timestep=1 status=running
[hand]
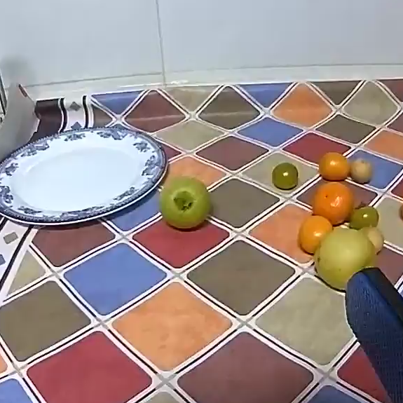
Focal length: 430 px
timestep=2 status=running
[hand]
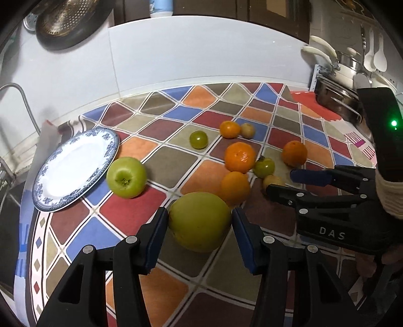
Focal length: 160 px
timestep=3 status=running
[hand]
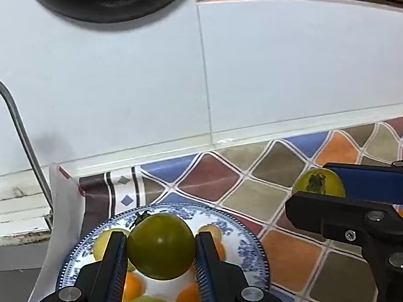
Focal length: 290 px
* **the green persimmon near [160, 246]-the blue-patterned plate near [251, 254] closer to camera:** the green persimmon
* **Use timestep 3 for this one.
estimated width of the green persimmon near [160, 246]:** 2.7 cm
